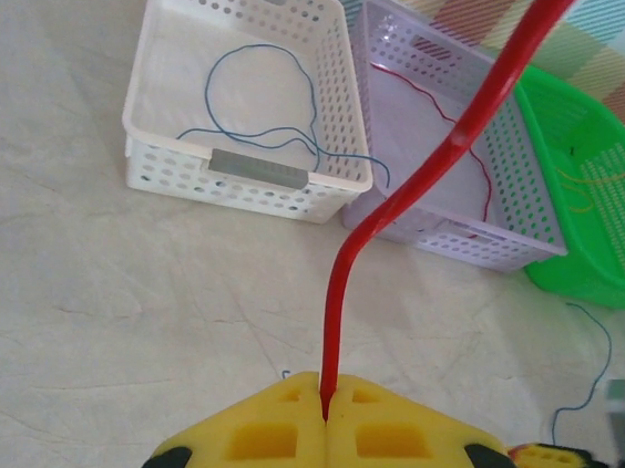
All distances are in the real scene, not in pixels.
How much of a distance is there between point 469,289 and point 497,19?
414 millimetres

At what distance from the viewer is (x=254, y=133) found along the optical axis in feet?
1.536

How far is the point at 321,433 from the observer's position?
0.067 metres

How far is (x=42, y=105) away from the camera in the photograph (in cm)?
38.1

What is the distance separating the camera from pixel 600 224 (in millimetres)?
683

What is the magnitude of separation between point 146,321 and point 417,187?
1.004ft

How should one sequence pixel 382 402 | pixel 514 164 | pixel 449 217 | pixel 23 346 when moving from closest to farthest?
pixel 382 402 → pixel 23 346 → pixel 449 217 → pixel 514 164

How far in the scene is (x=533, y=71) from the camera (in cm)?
64.7

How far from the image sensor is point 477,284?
19.82 inches

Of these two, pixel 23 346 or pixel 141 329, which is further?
pixel 141 329

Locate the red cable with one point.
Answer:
(440,156)

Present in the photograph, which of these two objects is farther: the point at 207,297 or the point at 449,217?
the point at 449,217

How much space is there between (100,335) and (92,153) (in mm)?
163

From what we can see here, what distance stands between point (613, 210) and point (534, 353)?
33.6cm

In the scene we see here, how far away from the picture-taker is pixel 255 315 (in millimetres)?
367

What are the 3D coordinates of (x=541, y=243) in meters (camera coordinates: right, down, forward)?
(0.244, 0.011, 0.455)

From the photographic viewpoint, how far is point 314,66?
1.831 feet

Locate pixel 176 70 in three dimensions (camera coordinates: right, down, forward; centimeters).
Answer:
(-14.4, -17.5, 46.5)
